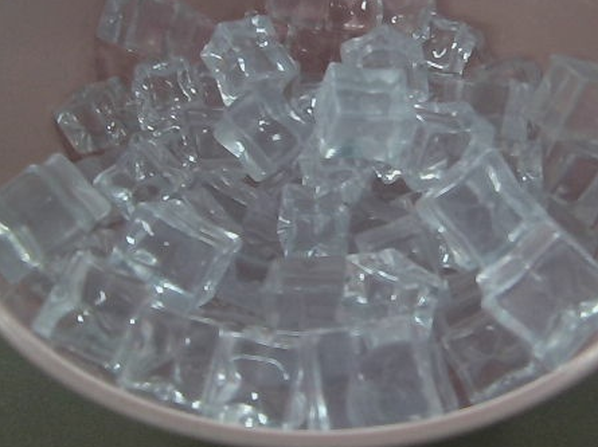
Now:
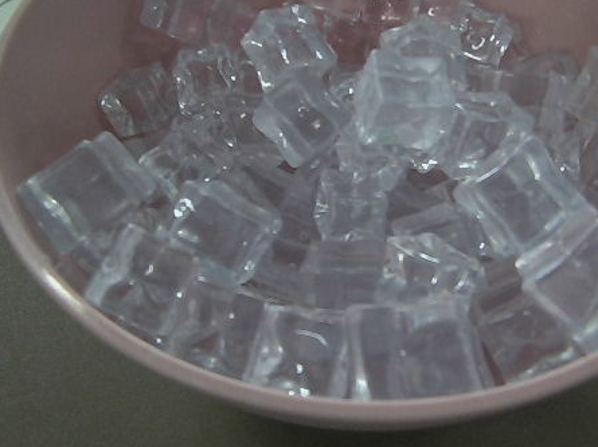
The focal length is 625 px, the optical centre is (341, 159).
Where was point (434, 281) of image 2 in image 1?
[394, 299]
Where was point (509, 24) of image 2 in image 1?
[471, 32]
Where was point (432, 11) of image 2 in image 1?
[395, 19]
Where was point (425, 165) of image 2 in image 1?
[389, 176]
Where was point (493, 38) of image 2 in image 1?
[455, 46]
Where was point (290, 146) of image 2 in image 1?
[252, 161]
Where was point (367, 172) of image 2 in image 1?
[330, 186]
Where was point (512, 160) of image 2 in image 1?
[472, 172]
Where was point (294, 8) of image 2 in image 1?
[254, 19]
